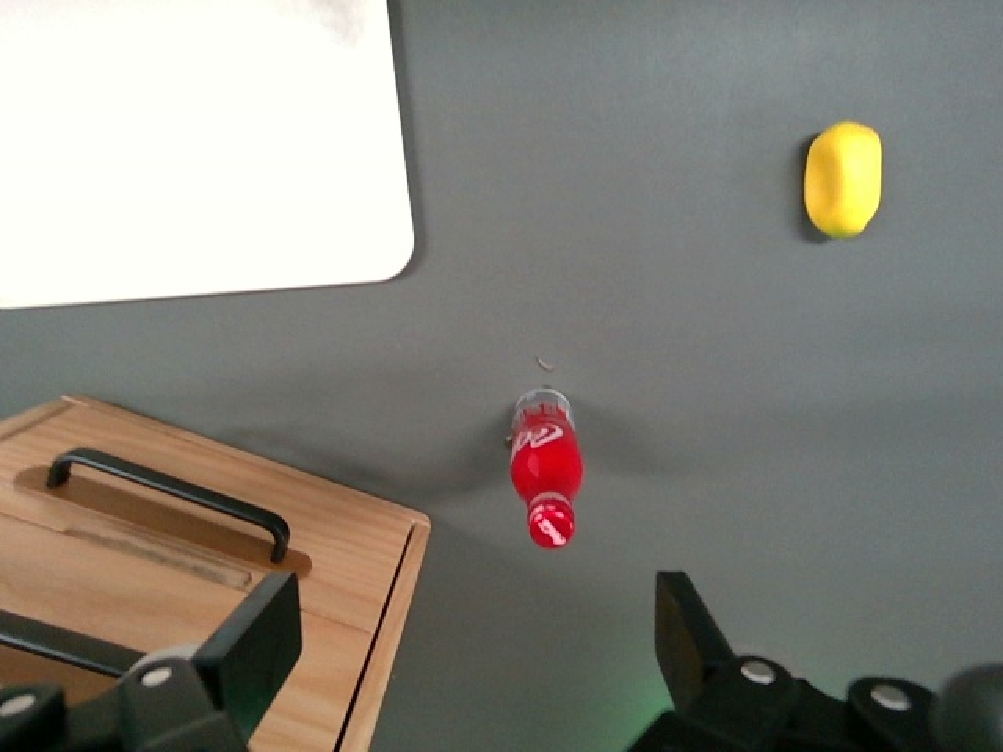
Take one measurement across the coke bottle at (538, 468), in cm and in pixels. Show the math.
Real size ≈ 5.1 cm
Edges: (510, 468), (583, 468)
Size in pixels = 583 - 510 = 73 px
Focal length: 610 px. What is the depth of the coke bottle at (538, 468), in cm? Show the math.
Distance = focal length * real size / size in pixels = 610 * 5.1 / 73 = 42.6 cm
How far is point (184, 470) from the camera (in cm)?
48.4
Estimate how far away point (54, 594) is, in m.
0.338
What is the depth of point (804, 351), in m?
0.518
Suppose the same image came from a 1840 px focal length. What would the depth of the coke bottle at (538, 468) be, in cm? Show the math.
Distance = focal length * real size / size in pixels = 1840 * 5.1 / 73 = 128.5 cm
